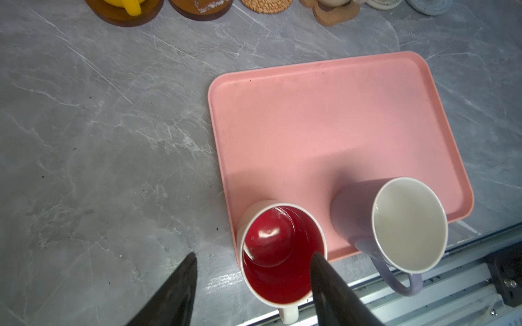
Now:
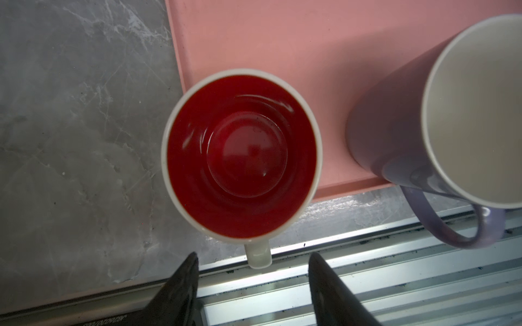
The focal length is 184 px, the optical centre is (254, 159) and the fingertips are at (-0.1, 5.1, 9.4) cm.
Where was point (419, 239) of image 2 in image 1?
[384, 288]
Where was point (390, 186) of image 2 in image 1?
[361, 252]
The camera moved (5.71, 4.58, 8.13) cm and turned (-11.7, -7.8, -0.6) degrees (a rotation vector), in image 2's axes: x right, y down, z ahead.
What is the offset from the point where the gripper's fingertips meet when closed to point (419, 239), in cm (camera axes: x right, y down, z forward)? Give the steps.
Same point in image 1: (384, 288)
Lens distortion: small, but non-square pixels can throw off triangulation
Estimated depth ≈ 18.6 cm
Right of the camera ≈ 16.8 cm
Down from the camera ≈ 7.6 cm
Offset = (right, down, depth) - fingertips = (16.8, 7.6, 18.6) - (-0.1, 5.1, 9.4) = (16.9, 2.5, 9.2) cm
Would the fingertips close on that exact spot? no
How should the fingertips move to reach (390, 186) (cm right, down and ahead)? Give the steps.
Same point in image 1: (361, 252)
Lens distortion: small, but non-square pixels can throw off triangulation
Estimated depth ≈ 16.8 cm
Right of the camera ≈ 12.5 cm
Down from the camera ≈ 2.3 cm
Offset = (right, down, depth) - fingertips = (12.5, 2.3, 16.8) - (-0.1, 5.1, 9.4) = (12.6, -2.8, 7.4) cm
Would the fingertips close on that exact spot? no
